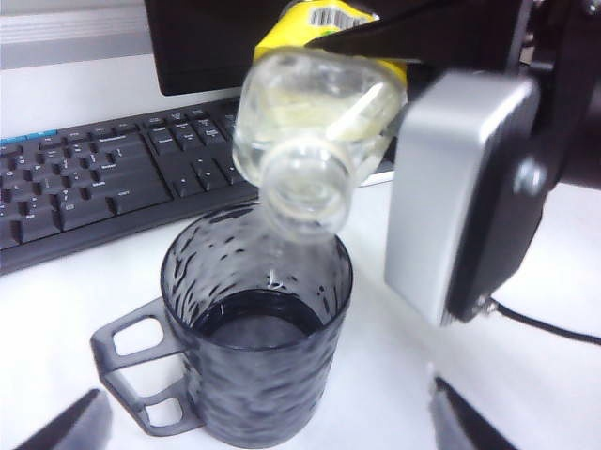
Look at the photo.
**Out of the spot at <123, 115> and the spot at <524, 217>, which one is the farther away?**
The spot at <123, 115>.

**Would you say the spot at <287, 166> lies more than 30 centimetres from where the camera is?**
Nope.

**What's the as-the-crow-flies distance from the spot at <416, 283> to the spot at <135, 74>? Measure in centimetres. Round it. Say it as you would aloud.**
Thirty-four centimetres.

